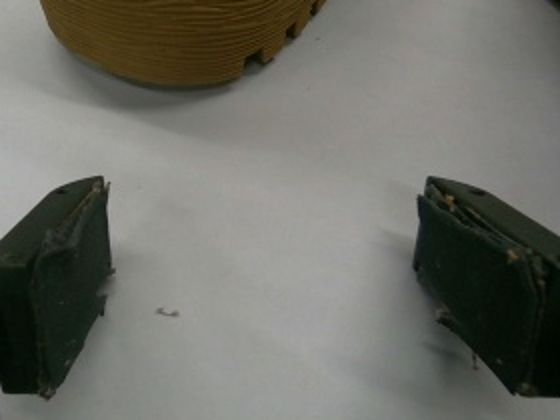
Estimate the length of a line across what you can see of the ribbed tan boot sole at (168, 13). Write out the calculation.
True size ≈ 9.0 cm
Endpoints: (45, 13), (315, 13)
Size in pixels = 315 - 45 = 270 px
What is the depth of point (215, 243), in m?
0.110
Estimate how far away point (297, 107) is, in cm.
13.6
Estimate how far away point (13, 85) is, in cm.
14.2
